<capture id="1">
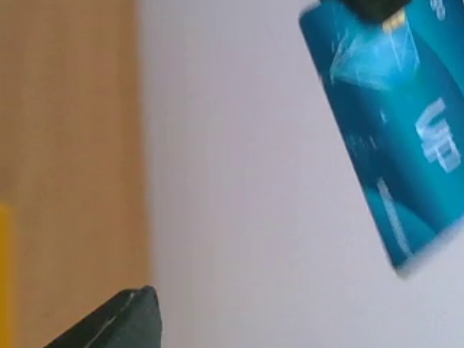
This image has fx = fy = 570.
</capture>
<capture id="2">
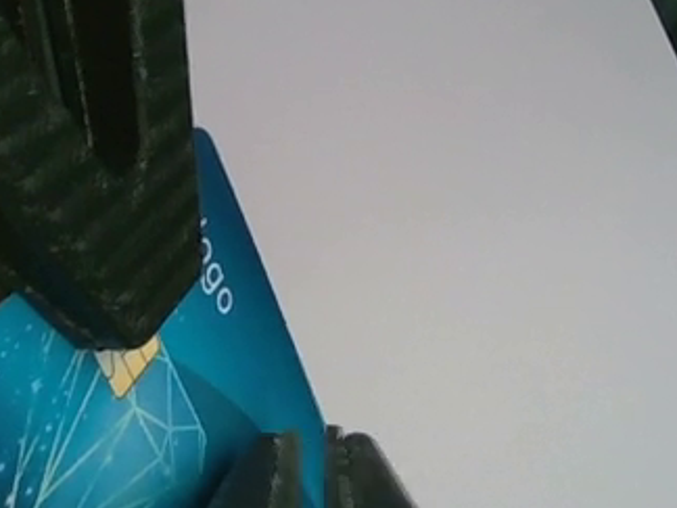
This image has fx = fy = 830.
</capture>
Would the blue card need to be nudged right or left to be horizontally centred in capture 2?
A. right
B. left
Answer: A
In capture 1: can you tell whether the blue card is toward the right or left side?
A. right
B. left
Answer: A
